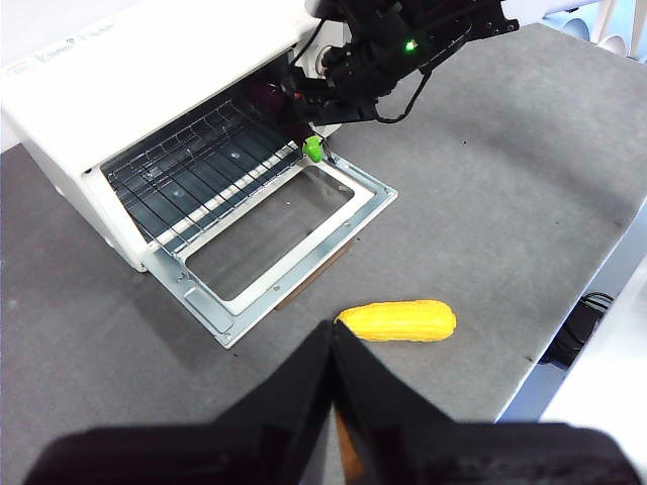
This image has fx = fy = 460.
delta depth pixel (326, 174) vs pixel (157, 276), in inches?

approximately 6 inches

